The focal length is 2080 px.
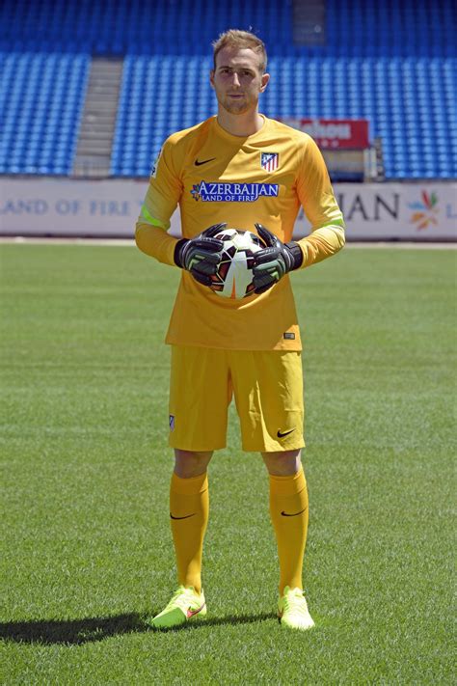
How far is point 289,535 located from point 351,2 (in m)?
65.4

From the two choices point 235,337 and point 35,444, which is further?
point 35,444

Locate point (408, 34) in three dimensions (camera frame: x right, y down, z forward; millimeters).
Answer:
(6065, -10407, 70000)

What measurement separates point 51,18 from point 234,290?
6447 cm

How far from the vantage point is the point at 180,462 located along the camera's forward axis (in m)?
7.94

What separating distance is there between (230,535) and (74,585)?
1.56m

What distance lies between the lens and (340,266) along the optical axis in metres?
38.9

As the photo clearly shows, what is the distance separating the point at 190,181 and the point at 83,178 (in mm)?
43860

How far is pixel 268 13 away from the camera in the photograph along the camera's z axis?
2790 inches

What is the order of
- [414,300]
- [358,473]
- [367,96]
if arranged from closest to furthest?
[358,473] → [414,300] → [367,96]

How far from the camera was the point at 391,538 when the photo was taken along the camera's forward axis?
996cm

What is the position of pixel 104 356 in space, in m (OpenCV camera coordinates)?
(-1.19, 0.13, 19.98)

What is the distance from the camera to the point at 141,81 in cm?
6656

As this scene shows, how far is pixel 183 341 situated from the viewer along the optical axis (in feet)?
25.6

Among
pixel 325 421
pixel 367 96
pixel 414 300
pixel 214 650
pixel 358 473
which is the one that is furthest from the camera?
pixel 367 96

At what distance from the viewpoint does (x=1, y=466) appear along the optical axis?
12.5m

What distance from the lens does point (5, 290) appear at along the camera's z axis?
2945 cm

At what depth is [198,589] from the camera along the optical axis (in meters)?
8.08

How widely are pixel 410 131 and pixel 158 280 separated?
30.7m

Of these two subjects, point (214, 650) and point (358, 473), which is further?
point (358, 473)

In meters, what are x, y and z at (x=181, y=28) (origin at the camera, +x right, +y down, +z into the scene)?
(-1.58, -10.59, 69.94)

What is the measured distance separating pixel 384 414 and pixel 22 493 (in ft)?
15.8

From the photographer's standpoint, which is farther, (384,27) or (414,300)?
(384,27)
